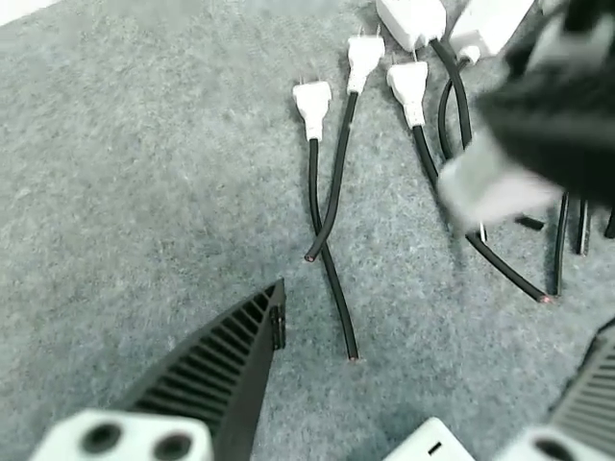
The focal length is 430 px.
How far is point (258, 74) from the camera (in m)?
0.307
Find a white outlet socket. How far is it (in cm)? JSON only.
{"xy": [432, 442], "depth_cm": 18.4}
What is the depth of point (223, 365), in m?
0.097
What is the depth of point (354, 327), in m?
0.228
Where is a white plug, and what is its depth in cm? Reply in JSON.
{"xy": [415, 23], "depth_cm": 26.6}
